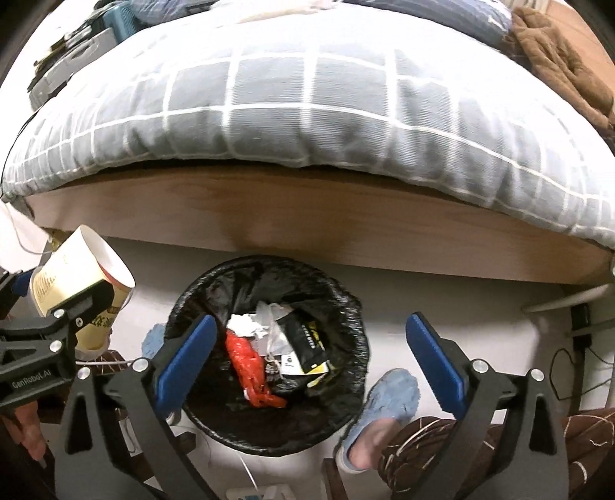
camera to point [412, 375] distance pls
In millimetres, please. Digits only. 472
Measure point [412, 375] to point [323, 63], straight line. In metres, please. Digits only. 0.593
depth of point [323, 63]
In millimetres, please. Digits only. 106
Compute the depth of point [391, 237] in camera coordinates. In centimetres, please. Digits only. 25.0
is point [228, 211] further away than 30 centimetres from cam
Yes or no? no
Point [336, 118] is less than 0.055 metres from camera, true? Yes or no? no
